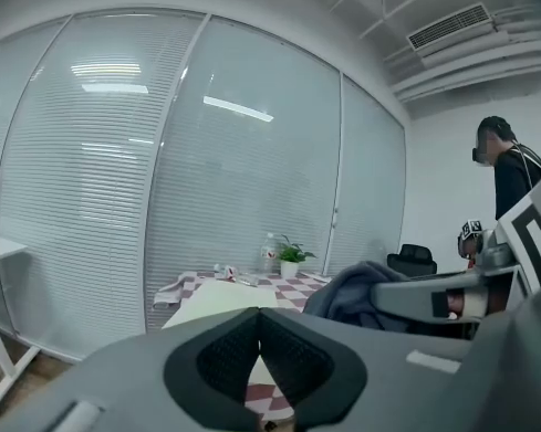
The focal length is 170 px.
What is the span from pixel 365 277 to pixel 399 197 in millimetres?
1892

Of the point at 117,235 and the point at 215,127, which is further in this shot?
the point at 215,127

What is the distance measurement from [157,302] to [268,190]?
77.1 centimetres

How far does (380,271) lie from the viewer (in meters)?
0.149

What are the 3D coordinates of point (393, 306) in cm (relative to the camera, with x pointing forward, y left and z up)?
(11.5, -10.7, -7.6)

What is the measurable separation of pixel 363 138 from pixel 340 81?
1.719ft

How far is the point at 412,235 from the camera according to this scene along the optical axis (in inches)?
58.50

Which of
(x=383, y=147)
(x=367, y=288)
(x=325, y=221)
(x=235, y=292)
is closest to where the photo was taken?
(x=367, y=288)

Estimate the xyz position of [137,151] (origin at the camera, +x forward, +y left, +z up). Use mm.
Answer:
(625, 613, 313)

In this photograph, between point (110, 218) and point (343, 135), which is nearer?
point (110, 218)

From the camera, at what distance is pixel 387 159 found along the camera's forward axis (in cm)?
141.9

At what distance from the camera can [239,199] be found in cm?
84.5

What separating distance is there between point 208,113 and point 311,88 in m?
0.754

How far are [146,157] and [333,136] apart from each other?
1.150 metres

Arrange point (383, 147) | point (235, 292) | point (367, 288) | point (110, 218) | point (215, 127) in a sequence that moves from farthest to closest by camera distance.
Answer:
point (383, 147)
point (215, 127)
point (110, 218)
point (235, 292)
point (367, 288)

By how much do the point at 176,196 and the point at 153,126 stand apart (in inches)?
14.50

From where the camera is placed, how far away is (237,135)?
82.8 cm

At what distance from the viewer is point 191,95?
72.0 cm

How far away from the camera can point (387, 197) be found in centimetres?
141.3

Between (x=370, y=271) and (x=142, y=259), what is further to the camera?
(x=142, y=259)

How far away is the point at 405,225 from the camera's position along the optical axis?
1.551 meters

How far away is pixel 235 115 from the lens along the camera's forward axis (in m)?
0.817

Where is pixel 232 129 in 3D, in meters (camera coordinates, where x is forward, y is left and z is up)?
(0.817, 0.191, 0.457)
